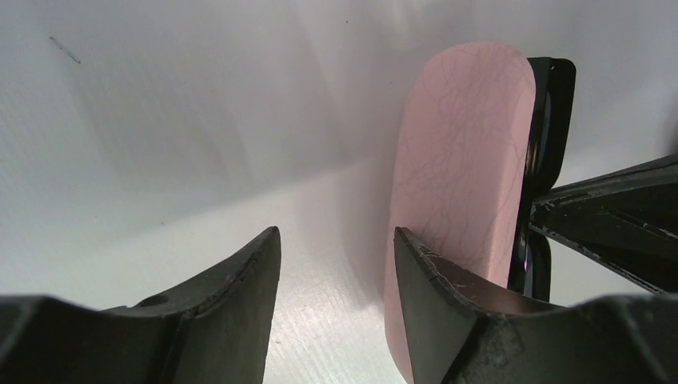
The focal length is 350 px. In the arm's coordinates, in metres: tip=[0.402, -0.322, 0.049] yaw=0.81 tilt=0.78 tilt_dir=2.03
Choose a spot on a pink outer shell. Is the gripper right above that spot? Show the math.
Pink outer shell: at (464, 153)
Where the gripper would land: (316, 217)
Offset right in the picture ≈ 0.038 m
Offset up in the picture ≈ 0.036 m
Picture right, in the arm's axes = (cos(yaw), sin(yaw)) = (cos(0.81), sin(0.81)) = (0.689, 0.724)
Picture up, in the arm's axes = (-sin(yaw), cos(yaw)) = (-0.724, 0.689)
Move = offset right × picture right + offset up × picture up = 0.038 × (0.689, 0.724) + 0.036 × (-0.724, 0.689) = (0.000, 0.052) m
Target = tip + move = (0.402, -0.322) + (0.000, 0.052) = (0.402, -0.270) m
Length of the move = √(0.000² + 0.052²) = 0.052 m
Lined up (within 0.02 m)? 0.052 ≥ 0.02, so no
